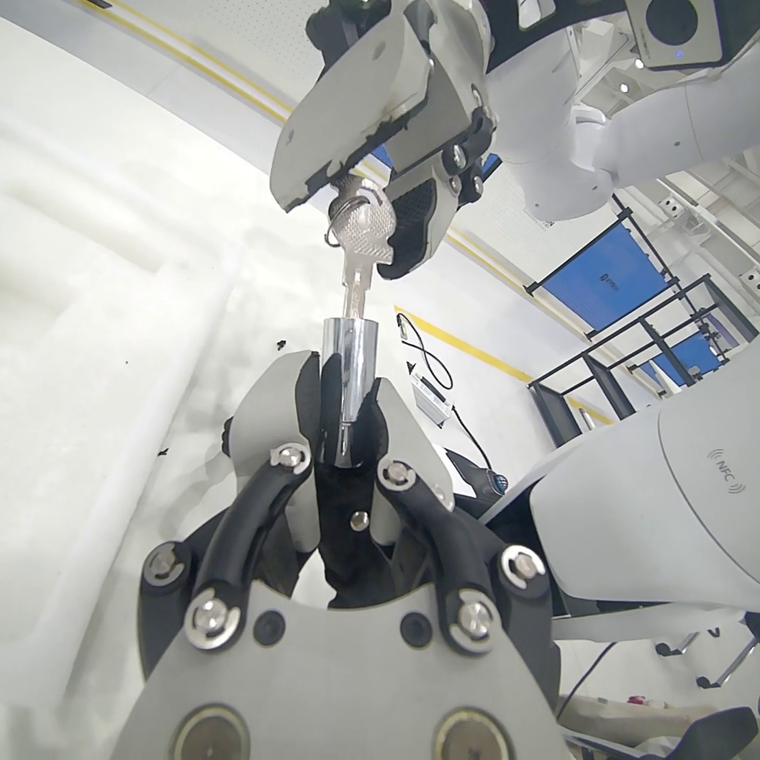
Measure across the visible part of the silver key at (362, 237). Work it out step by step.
Physical span ≈ 4.5 cm
Opposite edges: (362, 178), (362, 317)
Apparent span = 317 − 178 = 139 px
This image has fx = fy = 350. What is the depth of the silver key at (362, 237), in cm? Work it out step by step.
Distance from the camera = focal length × physical span / apparent span = 350 × 4.5 / 139 = 11.3 cm
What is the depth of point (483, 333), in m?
2.532
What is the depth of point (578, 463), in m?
0.417
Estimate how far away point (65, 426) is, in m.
0.156
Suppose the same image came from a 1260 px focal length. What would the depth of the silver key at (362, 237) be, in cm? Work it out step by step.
Distance from the camera = focal length × physical span / apparent span = 1260 × 4.5 / 139 = 40.8 cm
